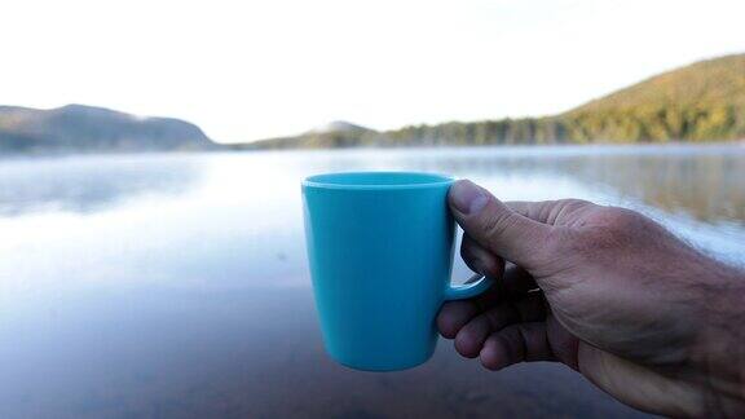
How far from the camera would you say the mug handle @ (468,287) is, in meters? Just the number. 0.280
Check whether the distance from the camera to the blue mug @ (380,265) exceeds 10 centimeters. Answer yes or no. yes
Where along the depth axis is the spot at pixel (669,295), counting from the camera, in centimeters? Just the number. 24.7
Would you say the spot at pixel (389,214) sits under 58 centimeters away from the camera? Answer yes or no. yes
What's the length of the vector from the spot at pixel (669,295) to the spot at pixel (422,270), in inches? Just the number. 4.8
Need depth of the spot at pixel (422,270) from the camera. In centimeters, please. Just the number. 25.6
